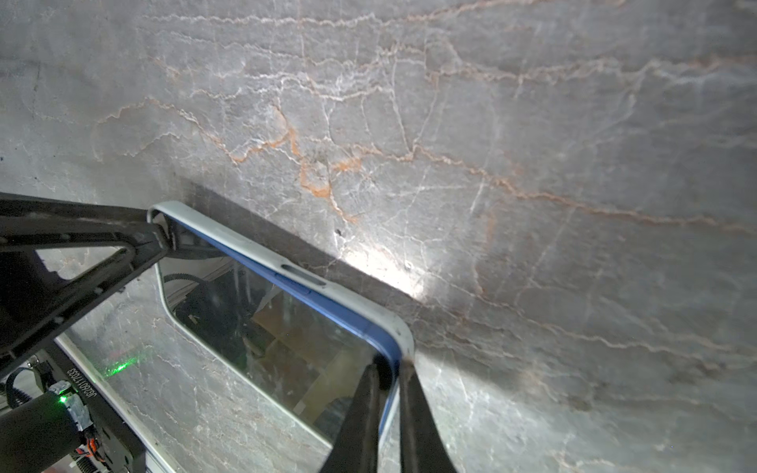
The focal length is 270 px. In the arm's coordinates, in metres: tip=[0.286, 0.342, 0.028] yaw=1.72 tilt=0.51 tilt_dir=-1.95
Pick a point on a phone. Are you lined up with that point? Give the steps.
Phone: pixel (298, 334)
Going straight down, the gripper lands at: (389, 371)
Gap right in the picture: about -0.048 m
Gap up in the picture: about -0.002 m
Picture right, in the arm's axes = (cos(yaw), sin(yaw)) = (cos(1.72), sin(1.72)) = (-0.149, 0.989)
Picture up, in the arm's axes = (-sin(yaw), cos(yaw)) = (-0.989, -0.149)
Move = gap right * picture right + gap up * picture up = -0.048 * (-0.149, 0.989) + (-0.002) * (-0.989, -0.149) = (0.009, -0.047) m
Goal = tip + move = (0.286, 0.342) + (0.009, -0.047) = (0.295, 0.295) m
Distance to move = sqrt(0.009^2 + (-0.047)^2) = 0.048 m
Lined up (within 0.02 m)? 0.048 >= 0.02, so no
